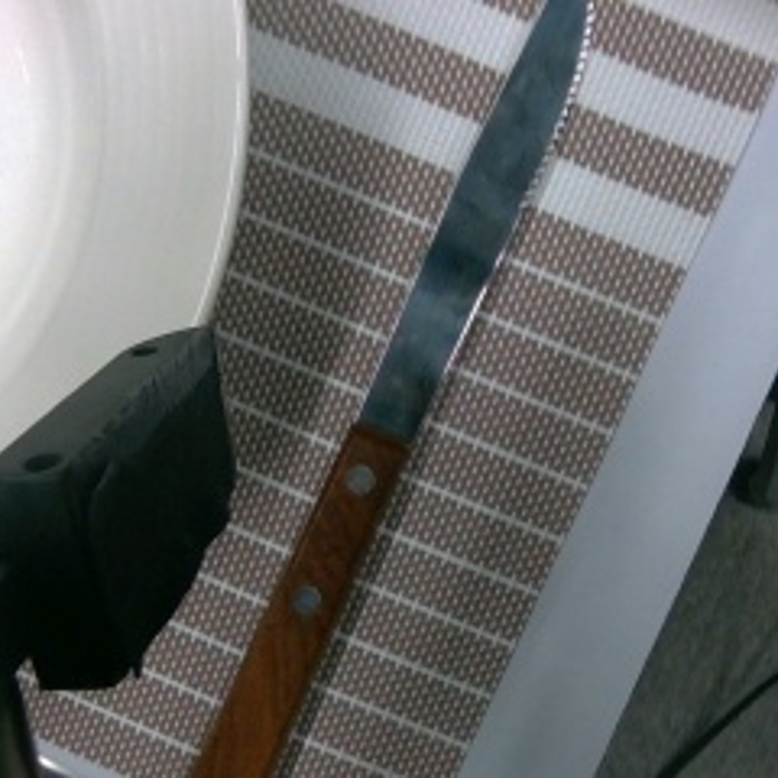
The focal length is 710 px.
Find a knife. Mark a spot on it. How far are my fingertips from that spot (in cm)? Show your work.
Where the fingertips would meet: at (520, 401), depth ≈ 11.2 cm
Knife: at (497, 179), depth ≈ 14.8 cm
Forward = object depth − fingertip depth = 14.8 − 11.2 = 3.6 cm
Right of the fingertips ≈ -0.1 cm
Down from the fingertips ≈ -4.6 cm
Straight-line distance = √(forward² + right² + down²) = √(3.6² + (-0.1)² + (-4.6)²) = 5.8 cm
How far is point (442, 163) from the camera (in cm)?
14.9
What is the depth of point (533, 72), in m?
0.144
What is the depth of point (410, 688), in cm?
15.9
